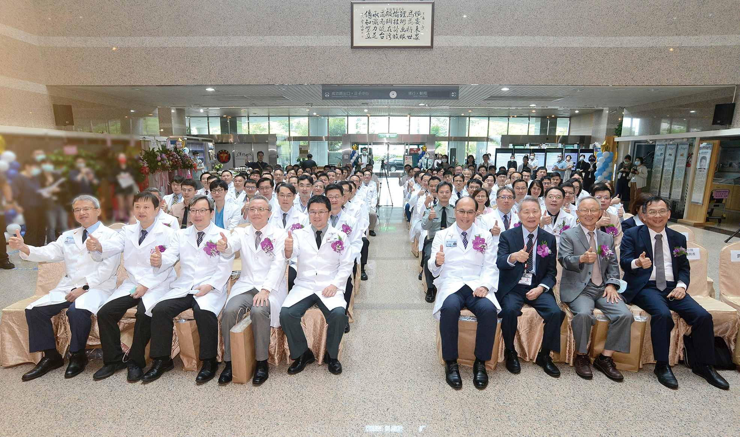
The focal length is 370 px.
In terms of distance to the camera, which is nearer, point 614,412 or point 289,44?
point 614,412

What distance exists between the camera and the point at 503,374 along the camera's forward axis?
313cm

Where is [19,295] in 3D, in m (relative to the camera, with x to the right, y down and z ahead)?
(-4.43, 0.97, 4.62)

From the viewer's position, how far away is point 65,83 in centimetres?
766

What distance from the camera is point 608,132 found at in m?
12.8

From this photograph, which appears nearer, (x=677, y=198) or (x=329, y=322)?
(x=329, y=322)

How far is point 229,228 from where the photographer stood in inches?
201

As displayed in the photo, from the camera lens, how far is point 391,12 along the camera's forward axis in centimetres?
763

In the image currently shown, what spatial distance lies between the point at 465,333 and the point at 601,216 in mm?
1798

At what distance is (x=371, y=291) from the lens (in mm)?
5016

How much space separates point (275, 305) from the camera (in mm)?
3215

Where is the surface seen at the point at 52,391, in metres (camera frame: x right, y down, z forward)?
(-2.50, 1.36, 2.87)

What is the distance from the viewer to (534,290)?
125 inches

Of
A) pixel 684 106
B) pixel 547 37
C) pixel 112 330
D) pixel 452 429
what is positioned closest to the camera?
pixel 452 429

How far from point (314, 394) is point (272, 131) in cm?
1606

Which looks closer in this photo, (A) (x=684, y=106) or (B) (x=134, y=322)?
(B) (x=134, y=322)

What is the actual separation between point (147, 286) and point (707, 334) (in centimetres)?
473

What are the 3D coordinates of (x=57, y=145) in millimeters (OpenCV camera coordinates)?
(-2456, -575, 2871)

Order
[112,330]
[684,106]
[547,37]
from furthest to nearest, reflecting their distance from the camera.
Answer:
[684,106] → [547,37] → [112,330]

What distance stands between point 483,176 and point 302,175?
380 cm

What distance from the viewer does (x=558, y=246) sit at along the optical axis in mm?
3393

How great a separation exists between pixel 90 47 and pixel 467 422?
955 cm

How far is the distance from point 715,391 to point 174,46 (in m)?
9.66
